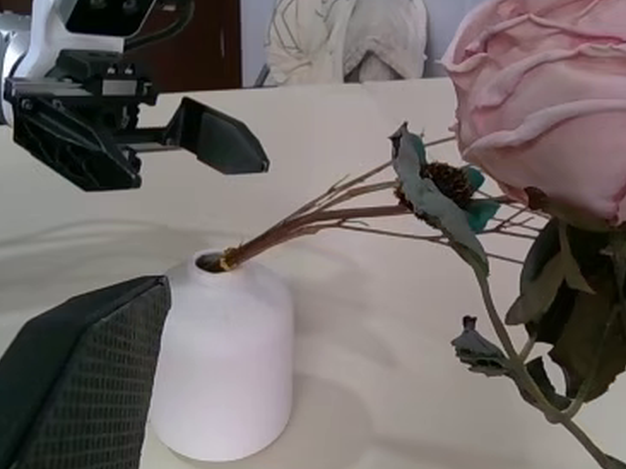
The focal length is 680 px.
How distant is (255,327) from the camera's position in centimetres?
31.5

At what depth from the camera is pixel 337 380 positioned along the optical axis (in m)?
0.408

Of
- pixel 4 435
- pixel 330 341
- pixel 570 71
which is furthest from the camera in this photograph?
pixel 330 341

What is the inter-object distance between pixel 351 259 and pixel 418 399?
141 millimetres

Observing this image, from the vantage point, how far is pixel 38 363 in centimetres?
7.1

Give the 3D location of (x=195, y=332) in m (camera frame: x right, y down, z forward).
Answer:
(-0.053, 0.045, 0.312)

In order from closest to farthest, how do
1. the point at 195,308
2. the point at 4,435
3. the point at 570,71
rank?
the point at 4,435, the point at 570,71, the point at 195,308

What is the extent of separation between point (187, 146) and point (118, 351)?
0.297 meters

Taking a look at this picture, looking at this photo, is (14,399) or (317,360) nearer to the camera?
(14,399)

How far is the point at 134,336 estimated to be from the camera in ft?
0.295

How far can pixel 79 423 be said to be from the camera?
0.071m

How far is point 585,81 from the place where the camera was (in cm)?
8.6

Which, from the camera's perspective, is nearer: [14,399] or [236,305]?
[14,399]

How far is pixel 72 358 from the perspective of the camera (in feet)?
0.234

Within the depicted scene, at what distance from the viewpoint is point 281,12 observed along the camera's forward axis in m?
1.229

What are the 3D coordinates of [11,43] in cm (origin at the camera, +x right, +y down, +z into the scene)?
(-15.8, -10.0, 36.2)

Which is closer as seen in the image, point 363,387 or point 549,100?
point 549,100

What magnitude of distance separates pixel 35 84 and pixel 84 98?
23 millimetres

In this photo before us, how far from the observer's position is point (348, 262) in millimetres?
504

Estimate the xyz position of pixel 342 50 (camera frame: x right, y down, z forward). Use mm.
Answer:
(49, -294, 1081)

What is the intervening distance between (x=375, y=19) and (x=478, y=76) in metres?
1.013

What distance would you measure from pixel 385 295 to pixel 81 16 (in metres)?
0.266

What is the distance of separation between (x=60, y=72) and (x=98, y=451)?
29.9 cm
